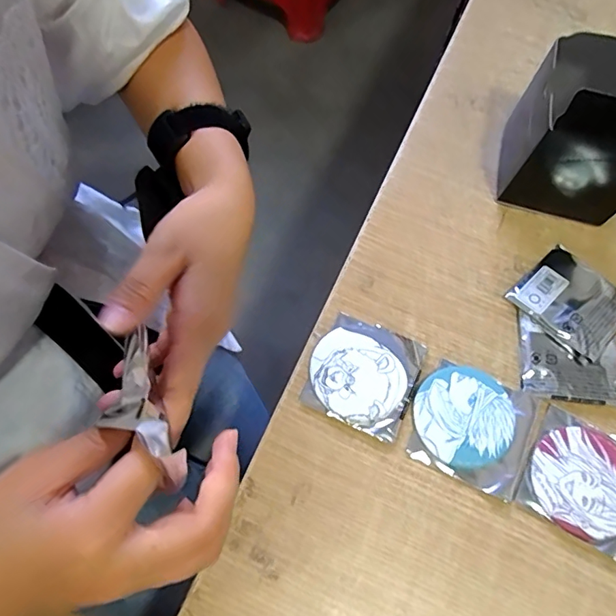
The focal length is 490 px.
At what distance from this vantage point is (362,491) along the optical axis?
29.6 centimetres

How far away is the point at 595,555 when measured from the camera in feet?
0.948

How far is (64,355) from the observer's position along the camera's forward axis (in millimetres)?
361

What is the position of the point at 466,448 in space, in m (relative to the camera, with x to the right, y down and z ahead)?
(0.098, 0.087, 0.300)

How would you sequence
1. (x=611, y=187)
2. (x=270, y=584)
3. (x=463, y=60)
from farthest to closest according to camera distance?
(x=463, y=60) → (x=611, y=187) → (x=270, y=584)

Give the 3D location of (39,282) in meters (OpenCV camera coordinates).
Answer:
(-0.159, -0.015, 0.289)

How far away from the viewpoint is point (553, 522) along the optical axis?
0.292 m

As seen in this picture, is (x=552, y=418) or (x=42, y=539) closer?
(x=42, y=539)

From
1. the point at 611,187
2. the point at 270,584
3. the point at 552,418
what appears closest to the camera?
the point at 270,584

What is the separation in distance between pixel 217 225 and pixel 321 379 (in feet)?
0.394

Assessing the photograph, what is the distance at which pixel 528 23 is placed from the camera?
44.4 centimetres

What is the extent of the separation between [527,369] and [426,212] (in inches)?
5.28

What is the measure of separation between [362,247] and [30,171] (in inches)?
8.49

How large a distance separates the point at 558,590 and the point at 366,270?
0.227 m

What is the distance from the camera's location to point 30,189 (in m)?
0.273

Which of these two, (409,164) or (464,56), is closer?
(409,164)

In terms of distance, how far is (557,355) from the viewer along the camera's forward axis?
1.068ft

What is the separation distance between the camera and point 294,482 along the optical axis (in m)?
0.296

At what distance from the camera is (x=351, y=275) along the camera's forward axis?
34.9 cm

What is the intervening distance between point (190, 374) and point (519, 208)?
27.9 centimetres

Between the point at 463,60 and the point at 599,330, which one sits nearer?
the point at 599,330

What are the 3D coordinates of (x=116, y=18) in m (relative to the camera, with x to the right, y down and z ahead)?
(-0.119, -0.180, 0.302)

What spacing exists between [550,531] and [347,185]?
1041 millimetres
